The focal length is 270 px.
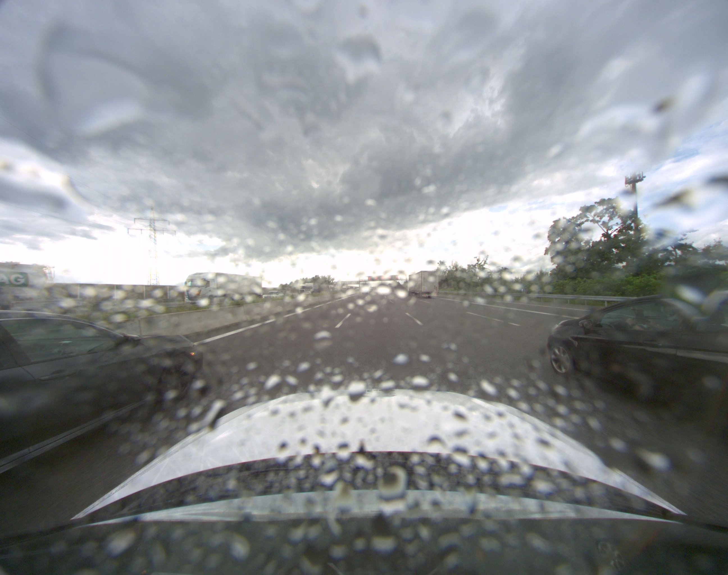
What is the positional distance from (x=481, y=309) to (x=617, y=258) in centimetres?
2639

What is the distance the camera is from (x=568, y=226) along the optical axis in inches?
1319

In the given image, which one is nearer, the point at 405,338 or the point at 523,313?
the point at 405,338

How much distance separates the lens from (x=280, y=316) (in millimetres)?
15738

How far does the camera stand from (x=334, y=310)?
19895mm

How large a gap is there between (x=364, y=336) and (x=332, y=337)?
1045 mm

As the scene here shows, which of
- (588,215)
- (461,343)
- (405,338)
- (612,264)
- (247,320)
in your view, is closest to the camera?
(461,343)

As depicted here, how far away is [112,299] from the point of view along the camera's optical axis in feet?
127

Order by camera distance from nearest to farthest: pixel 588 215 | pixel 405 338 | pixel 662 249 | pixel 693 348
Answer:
1. pixel 693 348
2. pixel 405 338
3. pixel 662 249
4. pixel 588 215

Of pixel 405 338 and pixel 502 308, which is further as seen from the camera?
pixel 502 308

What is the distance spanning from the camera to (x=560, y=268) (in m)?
32.0

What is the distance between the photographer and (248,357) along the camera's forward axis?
20.6 ft

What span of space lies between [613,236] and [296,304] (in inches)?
1500

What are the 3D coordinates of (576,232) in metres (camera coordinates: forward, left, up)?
(34.40, -26.19, 6.63)

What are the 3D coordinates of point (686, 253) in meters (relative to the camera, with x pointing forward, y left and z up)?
(23.61, -27.46, 2.75)

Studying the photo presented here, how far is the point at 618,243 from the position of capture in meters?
31.5

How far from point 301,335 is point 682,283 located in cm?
2361

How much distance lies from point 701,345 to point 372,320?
10.9 metres

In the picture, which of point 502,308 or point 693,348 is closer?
point 693,348

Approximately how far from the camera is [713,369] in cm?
258

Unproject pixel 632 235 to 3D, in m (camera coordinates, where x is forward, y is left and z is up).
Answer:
(33.73, -32.55, 6.22)

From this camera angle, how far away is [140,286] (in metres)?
43.7

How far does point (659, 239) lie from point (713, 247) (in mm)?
4164
